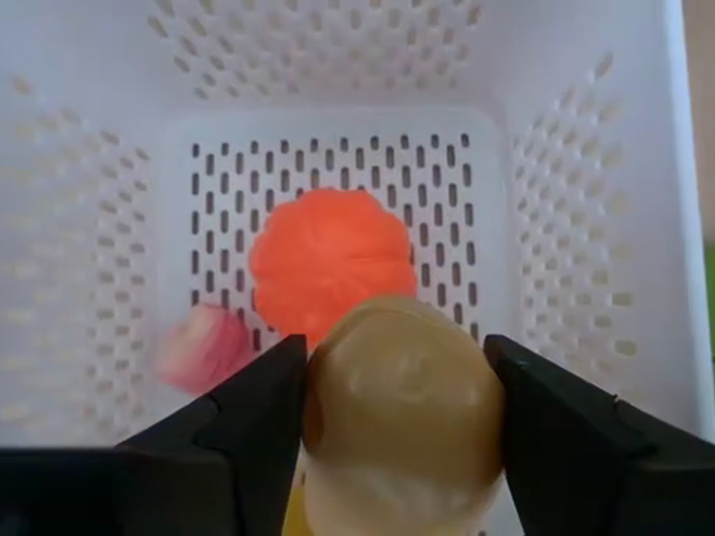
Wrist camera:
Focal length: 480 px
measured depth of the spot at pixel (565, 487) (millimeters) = 71
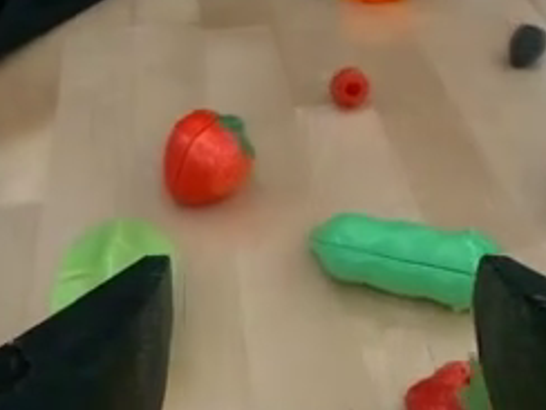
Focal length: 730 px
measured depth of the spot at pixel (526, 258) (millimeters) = 338
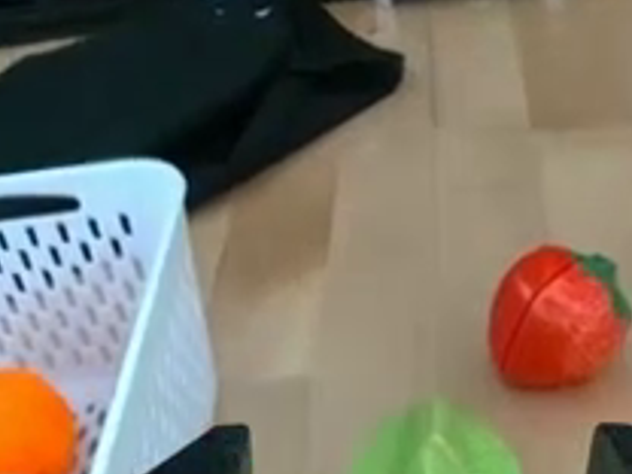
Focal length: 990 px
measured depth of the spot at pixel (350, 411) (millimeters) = 336
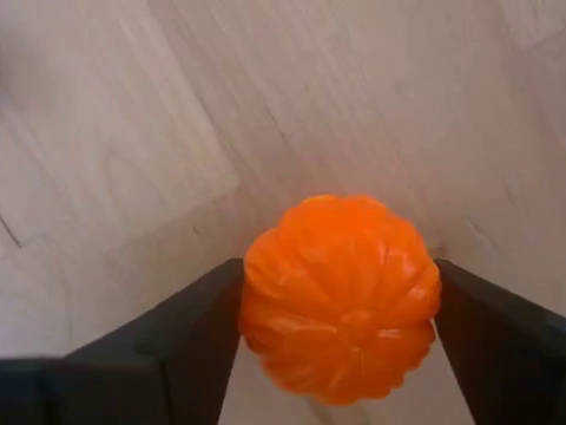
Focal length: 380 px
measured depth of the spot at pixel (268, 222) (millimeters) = 116
